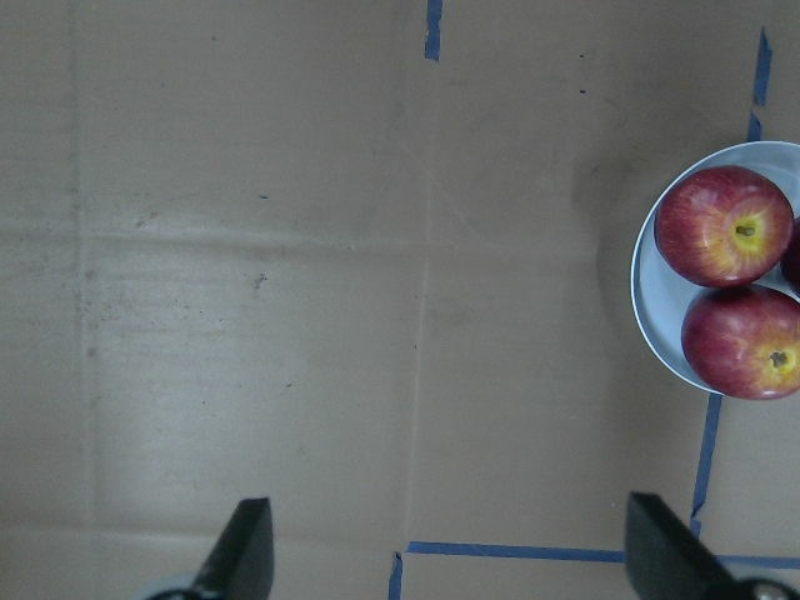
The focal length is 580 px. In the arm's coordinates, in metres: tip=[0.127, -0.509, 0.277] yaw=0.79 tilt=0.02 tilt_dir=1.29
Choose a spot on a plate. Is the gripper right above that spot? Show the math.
Plate: pixel (663, 296)
Going straight down, the gripper lands at: (415, 344)
Offset right in the image ~ 0.180 m
Offset up in the image ~ 0.032 m
Image right, in the arm's axes = (cos(yaw), sin(yaw)) = (cos(0.79), sin(0.79)) = (0.704, 0.710)
Image up, in the arm's axes = (-sin(yaw), cos(yaw)) = (-0.710, 0.704)
Move = offset right * image right + offset up * image up = 0.180 * (0.704, 0.710) + 0.032 * (-0.710, 0.704) = (0.104, 0.150) m
Target = tip + move = (0.127, -0.509) + (0.104, 0.150) = (0.231, -0.359) m
Length of the move = sqrt(0.104**2 + 0.150**2) = 0.183 m
Lined up (within 0.02 m)? 0.183 >= 0.02, so no
